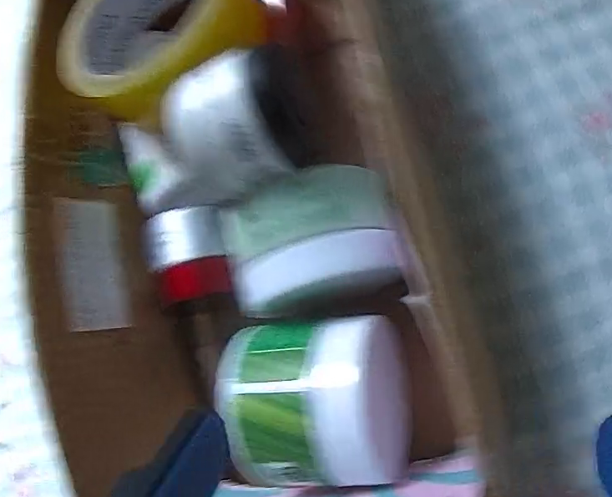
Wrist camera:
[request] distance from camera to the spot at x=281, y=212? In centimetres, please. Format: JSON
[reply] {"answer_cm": 22.6}
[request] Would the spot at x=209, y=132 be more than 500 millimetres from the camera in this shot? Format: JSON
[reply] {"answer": false}
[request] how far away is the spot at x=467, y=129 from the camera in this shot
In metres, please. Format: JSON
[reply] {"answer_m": 0.269}
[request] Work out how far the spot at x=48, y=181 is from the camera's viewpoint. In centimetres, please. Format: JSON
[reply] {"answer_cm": 25.3}
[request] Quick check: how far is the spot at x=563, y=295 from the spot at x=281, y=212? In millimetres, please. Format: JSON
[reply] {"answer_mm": 147}
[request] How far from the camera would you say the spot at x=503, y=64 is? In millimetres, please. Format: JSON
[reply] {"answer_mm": 266}
